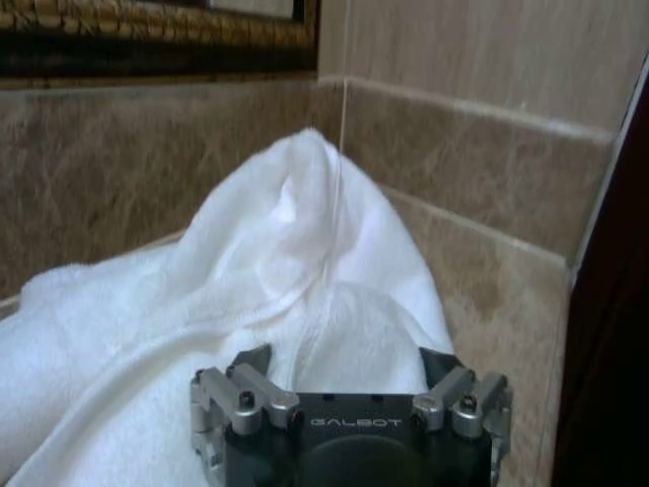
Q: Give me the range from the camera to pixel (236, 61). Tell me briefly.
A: About 0.349 m from the camera.
